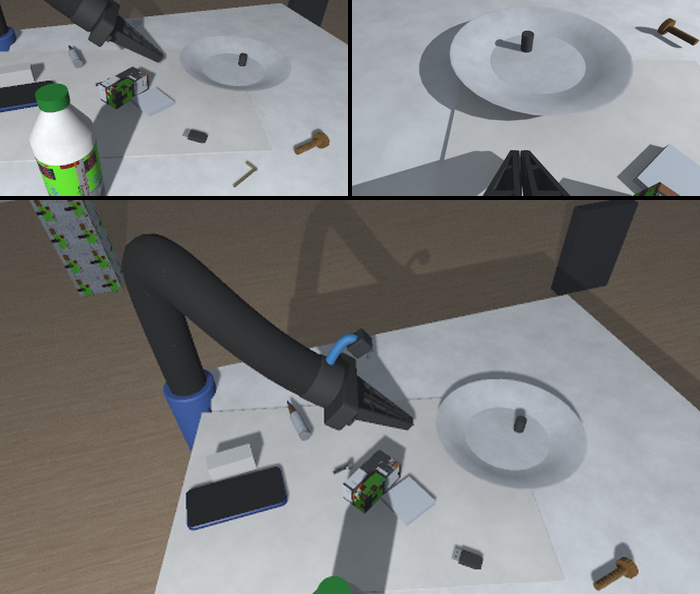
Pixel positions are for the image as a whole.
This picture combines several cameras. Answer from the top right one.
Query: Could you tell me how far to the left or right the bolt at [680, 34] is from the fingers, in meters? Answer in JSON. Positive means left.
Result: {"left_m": -0.257}
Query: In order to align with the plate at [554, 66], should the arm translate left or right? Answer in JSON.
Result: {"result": "right"}
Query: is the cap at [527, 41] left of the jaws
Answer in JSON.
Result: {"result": false}
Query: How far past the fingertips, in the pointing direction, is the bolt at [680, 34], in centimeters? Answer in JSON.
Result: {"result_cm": 17.0}
